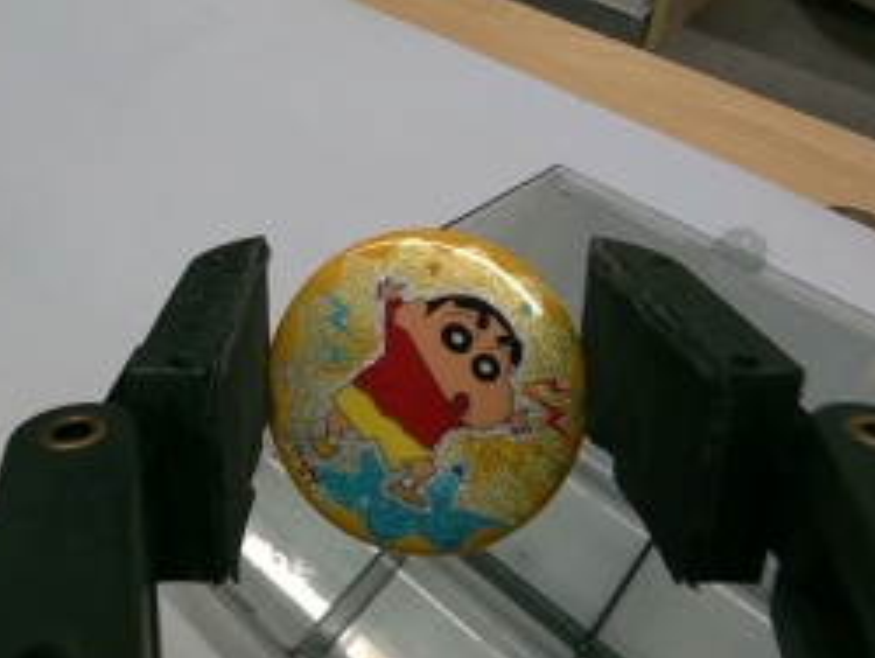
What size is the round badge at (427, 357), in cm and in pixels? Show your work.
True size ≈ 3.7 cm
Edge pixels: (427, 232), (427, 551)
Size in the image = 551 − 232 = 319 px
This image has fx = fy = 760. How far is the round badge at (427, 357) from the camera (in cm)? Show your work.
Distance from the camera = focal length × true size / size in the image = 760 × 3.7 / 319 = 8.8 cm
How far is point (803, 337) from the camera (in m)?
0.298
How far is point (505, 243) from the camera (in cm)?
33.8
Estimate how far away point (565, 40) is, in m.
0.491
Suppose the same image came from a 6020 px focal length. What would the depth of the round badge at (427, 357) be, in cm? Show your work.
Distance from the camera = focal length × true size / size in the image = 6020 × 3.7 / 319 = 69.8 cm
